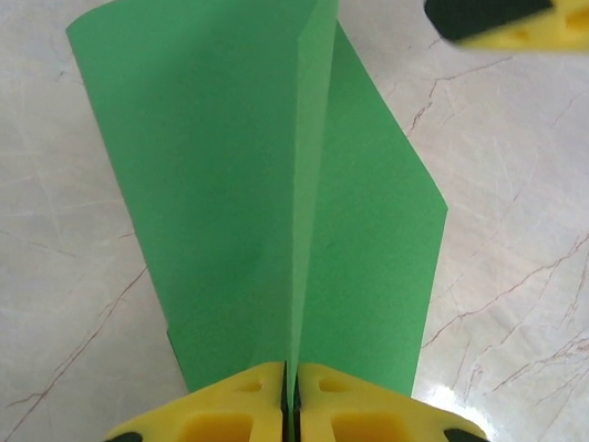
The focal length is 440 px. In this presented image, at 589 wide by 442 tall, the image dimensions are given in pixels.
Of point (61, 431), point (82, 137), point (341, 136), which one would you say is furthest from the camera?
point (341, 136)

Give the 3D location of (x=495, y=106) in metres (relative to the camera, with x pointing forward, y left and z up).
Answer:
(0.180, -0.083, 0.047)

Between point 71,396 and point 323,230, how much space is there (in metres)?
0.082

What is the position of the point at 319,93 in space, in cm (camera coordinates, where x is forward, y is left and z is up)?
(15.5, -0.9, 4.5)

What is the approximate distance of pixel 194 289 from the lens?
4.74 inches

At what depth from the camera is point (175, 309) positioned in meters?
0.118

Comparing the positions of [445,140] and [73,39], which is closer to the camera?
[73,39]

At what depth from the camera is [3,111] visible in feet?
0.402

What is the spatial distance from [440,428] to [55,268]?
0.325 feet

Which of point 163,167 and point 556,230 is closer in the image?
point 163,167

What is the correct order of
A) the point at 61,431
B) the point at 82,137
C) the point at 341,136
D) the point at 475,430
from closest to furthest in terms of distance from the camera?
the point at 475,430
the point at 61,431
the point at 82,137
the point at 341,136

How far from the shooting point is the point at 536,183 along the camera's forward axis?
0.562ft

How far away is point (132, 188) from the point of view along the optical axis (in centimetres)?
12.5

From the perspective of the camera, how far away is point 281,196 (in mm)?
136

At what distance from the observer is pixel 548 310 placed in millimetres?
152

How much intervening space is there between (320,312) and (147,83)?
0.090m

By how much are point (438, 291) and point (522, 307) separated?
32mm

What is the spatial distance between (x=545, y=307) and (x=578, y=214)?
0.045m

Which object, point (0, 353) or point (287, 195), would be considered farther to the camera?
point (287, 195)

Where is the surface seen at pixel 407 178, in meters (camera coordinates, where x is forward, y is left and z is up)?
(0.153, -0.040, 0.015)

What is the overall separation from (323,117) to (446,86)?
59 mm

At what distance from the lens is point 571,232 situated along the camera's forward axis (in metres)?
0.168

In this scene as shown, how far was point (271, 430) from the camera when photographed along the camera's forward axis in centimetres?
6.3
